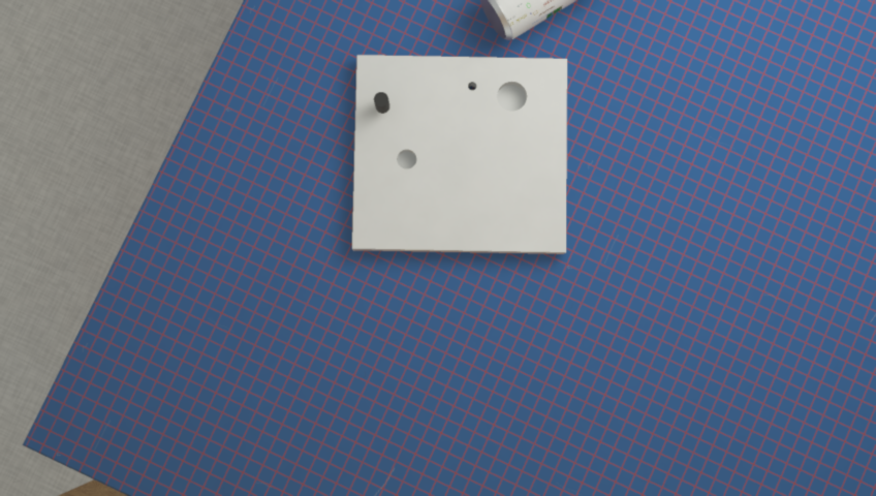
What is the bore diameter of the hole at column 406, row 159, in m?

0.019

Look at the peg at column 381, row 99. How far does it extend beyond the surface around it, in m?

0.028

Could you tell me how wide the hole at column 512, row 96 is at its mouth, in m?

0.028

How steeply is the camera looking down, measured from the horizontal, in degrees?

85

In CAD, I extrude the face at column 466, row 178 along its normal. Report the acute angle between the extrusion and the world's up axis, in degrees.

0

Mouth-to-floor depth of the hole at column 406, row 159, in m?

0.011

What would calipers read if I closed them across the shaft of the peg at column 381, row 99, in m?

0.014

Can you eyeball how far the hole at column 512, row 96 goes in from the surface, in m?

0.012

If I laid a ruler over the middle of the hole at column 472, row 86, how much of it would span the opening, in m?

0.008

